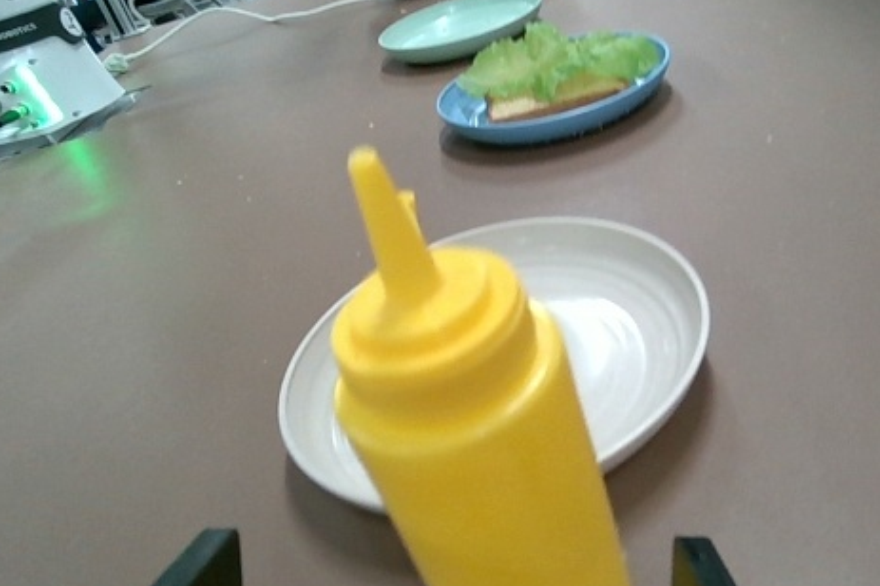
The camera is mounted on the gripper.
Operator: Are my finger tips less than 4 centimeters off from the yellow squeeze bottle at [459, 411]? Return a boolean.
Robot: False
